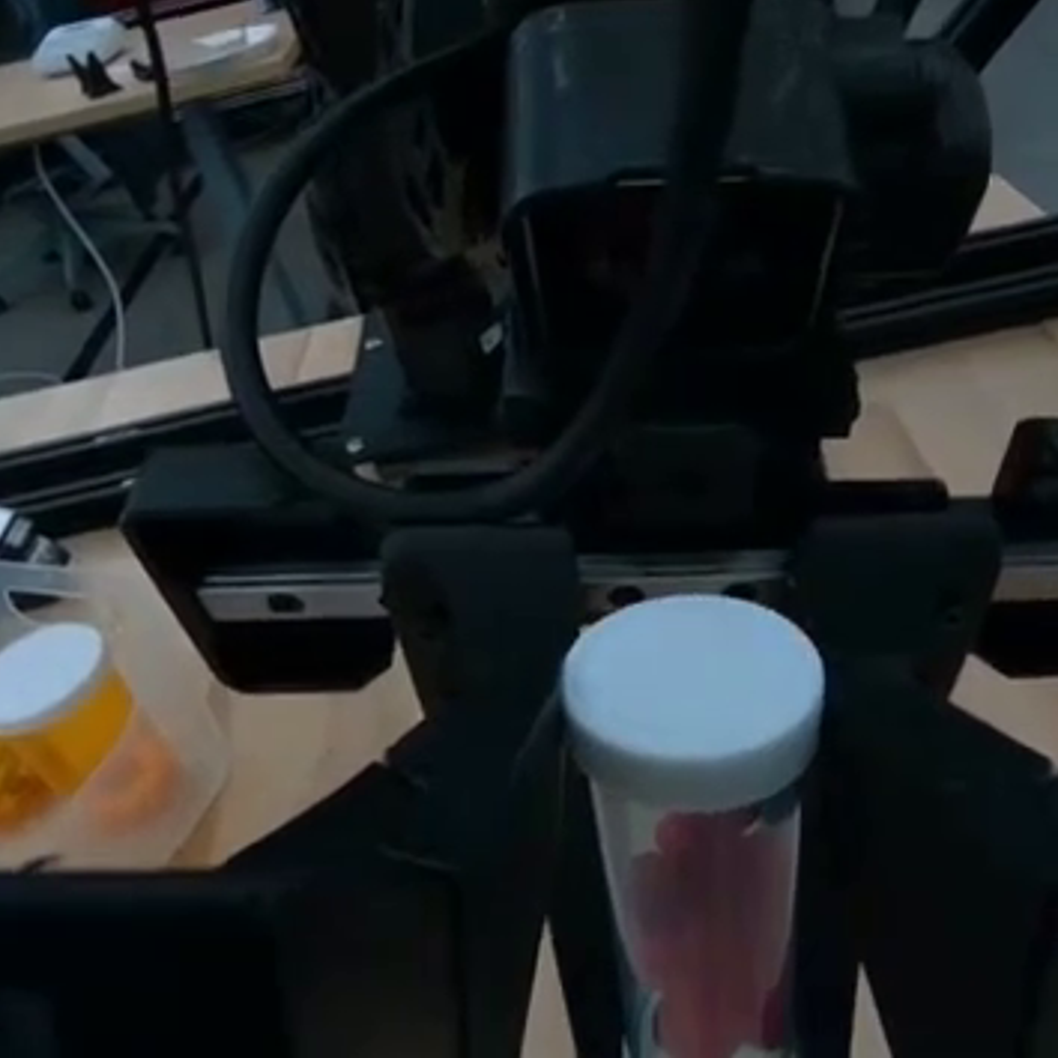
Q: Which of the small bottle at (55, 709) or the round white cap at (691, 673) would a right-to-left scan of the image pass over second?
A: the small bottle
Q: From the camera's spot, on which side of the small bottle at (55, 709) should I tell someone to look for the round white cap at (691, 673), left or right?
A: right
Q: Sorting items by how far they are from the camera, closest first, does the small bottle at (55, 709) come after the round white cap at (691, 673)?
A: yes
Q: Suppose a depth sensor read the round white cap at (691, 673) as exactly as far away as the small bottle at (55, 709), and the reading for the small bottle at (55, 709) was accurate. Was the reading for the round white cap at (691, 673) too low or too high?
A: too high
